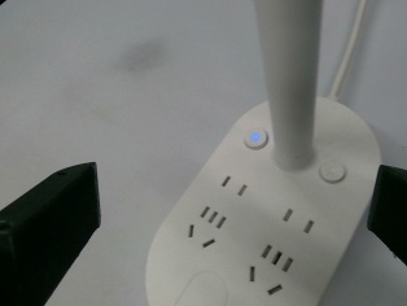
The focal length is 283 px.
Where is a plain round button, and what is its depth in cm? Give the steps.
Location: (332, 172)
Edges: (319, 172), (345, 172)
Size in the image = 345 - 319 = 26 px
Actual size: about 1.4 cm
Depth = focal length * actual size / size in the image = 283 * 1.4 / 26 = 15.2 cm
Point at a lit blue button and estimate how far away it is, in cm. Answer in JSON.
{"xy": [256, 139], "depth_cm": 18.8}
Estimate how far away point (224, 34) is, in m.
0.300
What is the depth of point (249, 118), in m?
0.202
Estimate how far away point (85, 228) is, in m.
0.085
